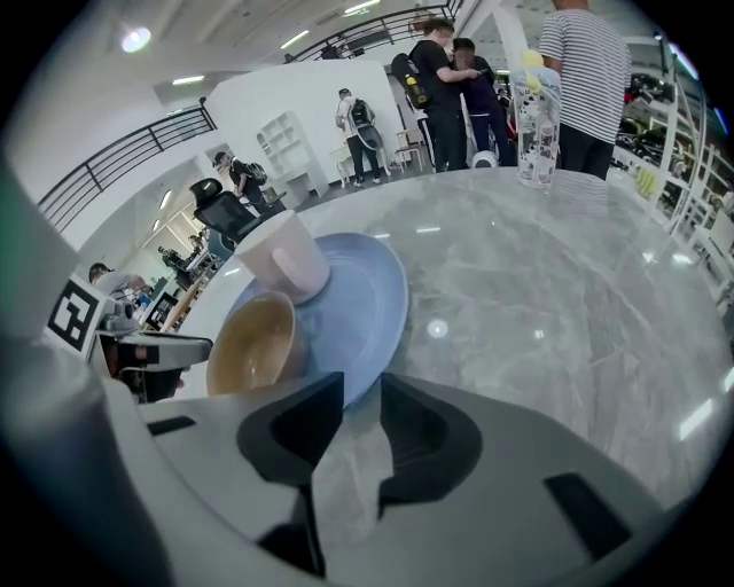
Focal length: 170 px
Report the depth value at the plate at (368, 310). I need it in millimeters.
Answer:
Maybe 156 millimeters.
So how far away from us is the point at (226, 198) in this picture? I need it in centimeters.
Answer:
That's 112.2 centimeters.
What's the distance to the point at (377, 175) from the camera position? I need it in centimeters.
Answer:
About 283.9 centimeters.
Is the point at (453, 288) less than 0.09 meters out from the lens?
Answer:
No
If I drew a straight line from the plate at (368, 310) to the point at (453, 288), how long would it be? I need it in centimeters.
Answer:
8.7 centimeters
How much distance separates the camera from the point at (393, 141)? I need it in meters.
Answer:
About 2.609 meters.
